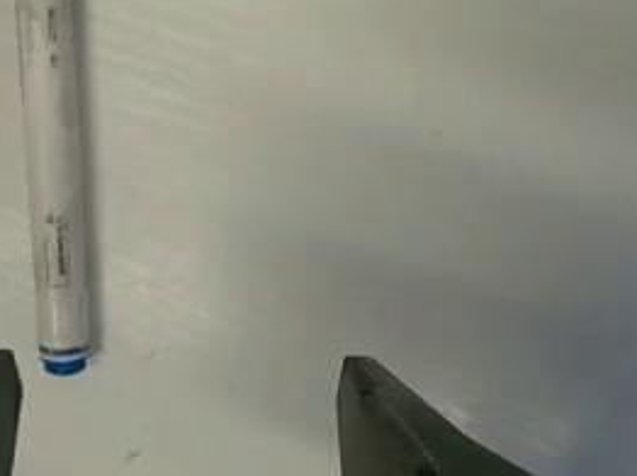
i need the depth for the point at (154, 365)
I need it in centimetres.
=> 28.3 cm
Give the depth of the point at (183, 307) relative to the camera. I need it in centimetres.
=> 27.7 cm
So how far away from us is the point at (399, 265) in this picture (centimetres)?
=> 26.8 cm
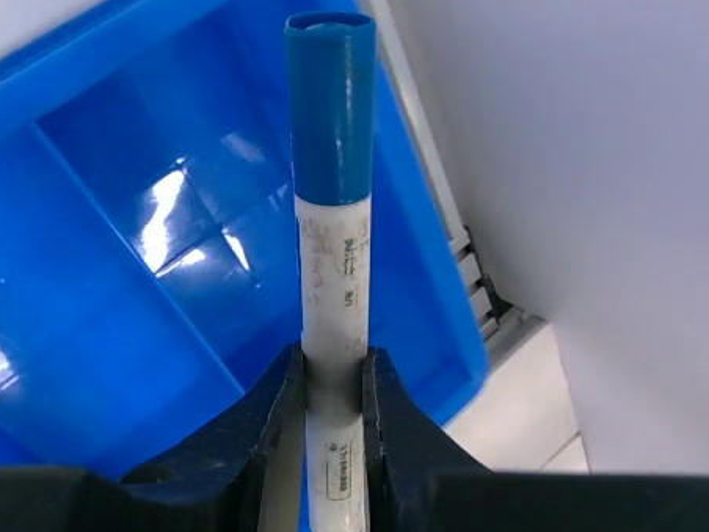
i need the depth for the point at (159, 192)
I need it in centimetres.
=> 24.5 cm
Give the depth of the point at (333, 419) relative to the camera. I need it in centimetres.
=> 14.3 cm
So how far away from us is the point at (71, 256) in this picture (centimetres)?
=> 23.5 cm
